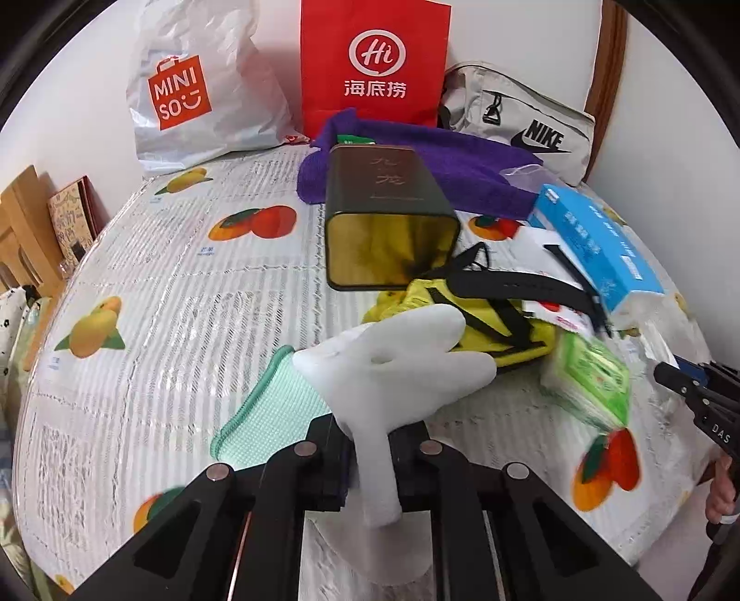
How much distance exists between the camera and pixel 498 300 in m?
0.150

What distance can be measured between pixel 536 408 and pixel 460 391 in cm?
7.6

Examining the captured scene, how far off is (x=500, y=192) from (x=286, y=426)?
288 millimetres

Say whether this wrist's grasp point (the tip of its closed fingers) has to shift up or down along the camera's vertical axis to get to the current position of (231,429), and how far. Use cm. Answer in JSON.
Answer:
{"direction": "down", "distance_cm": 2.1}

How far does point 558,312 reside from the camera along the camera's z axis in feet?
0.481

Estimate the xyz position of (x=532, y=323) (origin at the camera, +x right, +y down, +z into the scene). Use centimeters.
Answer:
(9.8, 0.1, 14.6)

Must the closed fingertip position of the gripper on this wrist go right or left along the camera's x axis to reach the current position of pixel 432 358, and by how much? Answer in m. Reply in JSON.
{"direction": "right", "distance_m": 0.028}

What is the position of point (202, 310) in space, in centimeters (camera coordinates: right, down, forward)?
(-11.2, -0.7, 17.3)

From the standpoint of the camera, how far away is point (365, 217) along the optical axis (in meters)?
0.147

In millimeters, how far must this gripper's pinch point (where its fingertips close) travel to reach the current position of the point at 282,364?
52

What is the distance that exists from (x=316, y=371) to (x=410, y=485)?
56 mm

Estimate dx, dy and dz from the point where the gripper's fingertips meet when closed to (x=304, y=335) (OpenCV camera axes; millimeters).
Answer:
(-36, -26, 36)

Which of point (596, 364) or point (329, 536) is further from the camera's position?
point (596, 364)

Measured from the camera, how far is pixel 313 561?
0.092 m

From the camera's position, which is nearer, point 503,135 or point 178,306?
point 178,306

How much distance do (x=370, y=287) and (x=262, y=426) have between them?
0.371ft

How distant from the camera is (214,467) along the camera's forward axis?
6.6cm

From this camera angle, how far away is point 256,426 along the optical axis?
0.129 metres

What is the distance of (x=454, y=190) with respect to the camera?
0.831ft

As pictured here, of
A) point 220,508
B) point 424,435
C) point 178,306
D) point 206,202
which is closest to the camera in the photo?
point 220,508

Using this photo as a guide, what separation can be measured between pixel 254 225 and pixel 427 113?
1.189ft

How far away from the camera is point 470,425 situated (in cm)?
13.8

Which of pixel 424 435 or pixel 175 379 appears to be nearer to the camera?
pixel 424 435

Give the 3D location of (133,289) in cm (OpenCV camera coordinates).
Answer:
(-19.6, -2.7, 18.0)

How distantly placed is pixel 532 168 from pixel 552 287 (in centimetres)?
29.7

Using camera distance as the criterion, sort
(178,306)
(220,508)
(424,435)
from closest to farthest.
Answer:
(220,508) → (424,435) → (178,306)

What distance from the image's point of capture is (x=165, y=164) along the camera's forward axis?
30.6 centimetres
